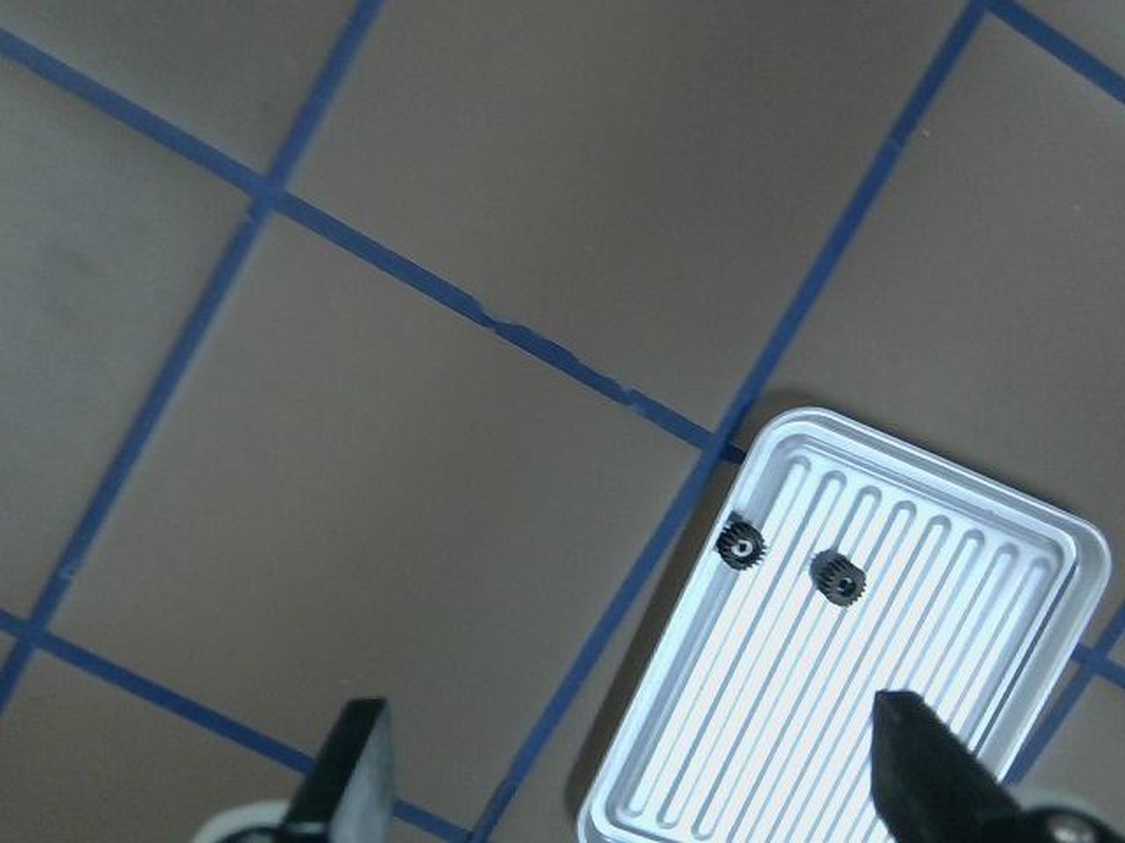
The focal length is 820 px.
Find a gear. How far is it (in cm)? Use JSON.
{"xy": [740, 545], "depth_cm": 39.9}
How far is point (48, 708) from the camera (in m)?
0.40
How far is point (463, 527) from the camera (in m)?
0.39
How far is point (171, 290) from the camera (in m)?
0.37
